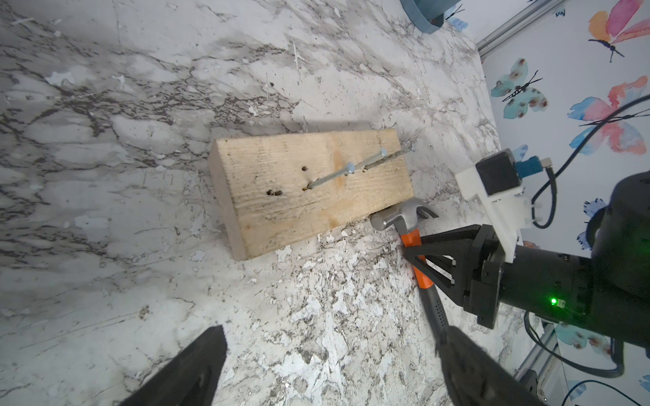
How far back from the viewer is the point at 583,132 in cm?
52.0

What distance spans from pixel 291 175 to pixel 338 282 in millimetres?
118

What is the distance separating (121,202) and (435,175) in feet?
1.292

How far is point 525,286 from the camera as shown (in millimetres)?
192

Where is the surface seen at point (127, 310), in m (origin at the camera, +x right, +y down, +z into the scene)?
(-0.126, 0.061, 0.142)

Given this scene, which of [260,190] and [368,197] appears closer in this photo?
[260,190]

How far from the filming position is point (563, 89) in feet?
1.776

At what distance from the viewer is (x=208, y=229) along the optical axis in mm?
176

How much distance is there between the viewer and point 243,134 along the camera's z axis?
0.669 ft

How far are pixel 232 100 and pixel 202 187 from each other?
3.16 inches

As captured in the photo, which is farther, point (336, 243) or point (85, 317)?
point (336, 243)

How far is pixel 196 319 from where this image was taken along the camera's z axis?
0.162m

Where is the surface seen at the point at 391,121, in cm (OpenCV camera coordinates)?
(9.2, -11.7, 33.4)

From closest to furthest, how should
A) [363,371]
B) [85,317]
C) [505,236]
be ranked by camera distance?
1. [85,317]
2. [505,236]
3. [363,371]

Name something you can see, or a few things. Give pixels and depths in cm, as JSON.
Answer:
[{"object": "wood block", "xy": [309, 195], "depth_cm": 18.6}, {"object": "green light", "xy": [553, 301], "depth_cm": 18.0}]

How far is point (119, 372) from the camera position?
5.36 inches

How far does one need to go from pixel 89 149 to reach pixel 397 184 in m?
0.254

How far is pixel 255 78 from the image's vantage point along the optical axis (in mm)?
220
